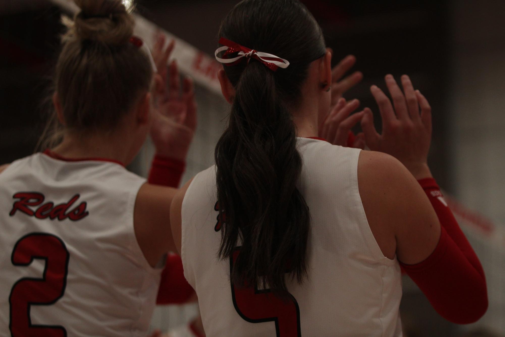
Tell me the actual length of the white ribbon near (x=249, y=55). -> 0.12 m.
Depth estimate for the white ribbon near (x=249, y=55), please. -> 1.30 m.
